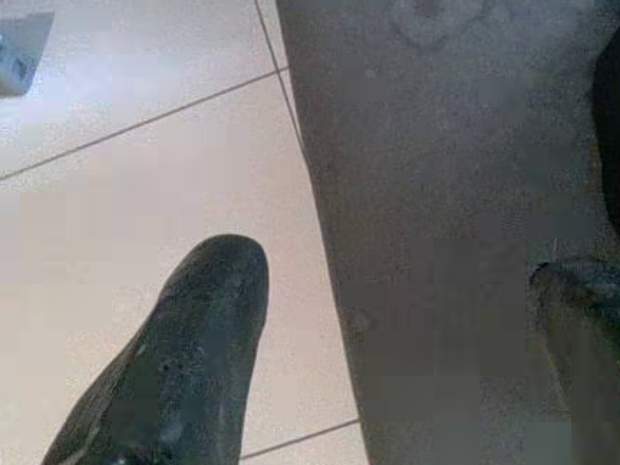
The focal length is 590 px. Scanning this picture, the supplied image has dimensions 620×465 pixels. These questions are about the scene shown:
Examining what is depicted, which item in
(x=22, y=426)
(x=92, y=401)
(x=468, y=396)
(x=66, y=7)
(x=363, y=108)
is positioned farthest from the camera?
(x=66, y=7)

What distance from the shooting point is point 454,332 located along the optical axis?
0.432 meters

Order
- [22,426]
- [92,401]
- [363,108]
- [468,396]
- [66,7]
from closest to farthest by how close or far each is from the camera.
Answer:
[92,401], [468,396], [363,108], [22,426], [66,7]

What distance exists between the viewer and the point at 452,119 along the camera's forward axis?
469 mm

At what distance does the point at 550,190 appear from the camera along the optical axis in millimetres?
429

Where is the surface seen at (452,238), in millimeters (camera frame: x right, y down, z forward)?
(111, 5, 446)

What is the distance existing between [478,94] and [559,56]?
72 mm

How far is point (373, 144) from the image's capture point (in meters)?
0.489

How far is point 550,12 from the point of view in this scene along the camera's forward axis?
47.2cm

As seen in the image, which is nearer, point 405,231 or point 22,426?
point 405,231

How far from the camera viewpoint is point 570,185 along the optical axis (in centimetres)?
42.6

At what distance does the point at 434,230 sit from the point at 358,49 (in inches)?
7.34

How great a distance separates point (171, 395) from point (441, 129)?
17.23 inches

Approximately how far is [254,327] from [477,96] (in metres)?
0.422

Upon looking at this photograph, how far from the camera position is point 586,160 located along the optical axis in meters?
0.427

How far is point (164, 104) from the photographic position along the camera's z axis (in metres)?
1.036

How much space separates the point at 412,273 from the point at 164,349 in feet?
1.299

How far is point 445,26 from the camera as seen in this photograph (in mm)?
497

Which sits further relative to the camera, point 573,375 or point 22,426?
point 22,426

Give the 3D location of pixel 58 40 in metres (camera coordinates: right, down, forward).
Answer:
(-0.496, -0.378, 1.148)

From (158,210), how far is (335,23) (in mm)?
540

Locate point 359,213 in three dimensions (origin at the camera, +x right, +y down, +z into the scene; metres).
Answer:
(0.041, -0.016, 0.480)
